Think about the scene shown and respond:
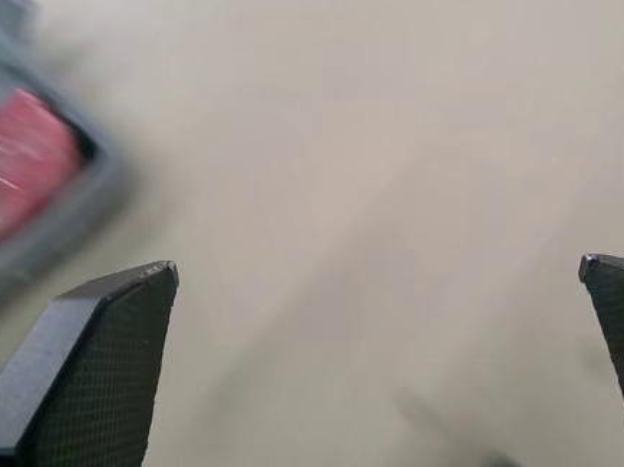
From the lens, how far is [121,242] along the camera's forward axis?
0.679 feet

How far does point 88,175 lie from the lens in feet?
0.684

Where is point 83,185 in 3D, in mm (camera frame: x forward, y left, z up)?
(206, 83, 18)

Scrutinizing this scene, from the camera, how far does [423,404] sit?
6.00 inches

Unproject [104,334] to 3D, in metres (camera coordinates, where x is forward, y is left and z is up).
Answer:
(0.070, 0.026, -0.013)

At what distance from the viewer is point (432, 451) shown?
146mm

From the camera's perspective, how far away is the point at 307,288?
0.604 ft

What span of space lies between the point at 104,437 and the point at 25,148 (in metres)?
0.177

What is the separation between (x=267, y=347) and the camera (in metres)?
0.170

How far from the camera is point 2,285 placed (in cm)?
19.8

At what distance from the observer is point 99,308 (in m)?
0.071

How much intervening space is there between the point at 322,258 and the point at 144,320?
0.109 metres

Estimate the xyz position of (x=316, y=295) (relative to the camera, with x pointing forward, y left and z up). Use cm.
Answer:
(18.2, -0.1, -2.0)

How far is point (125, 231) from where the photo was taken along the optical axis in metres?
0.209
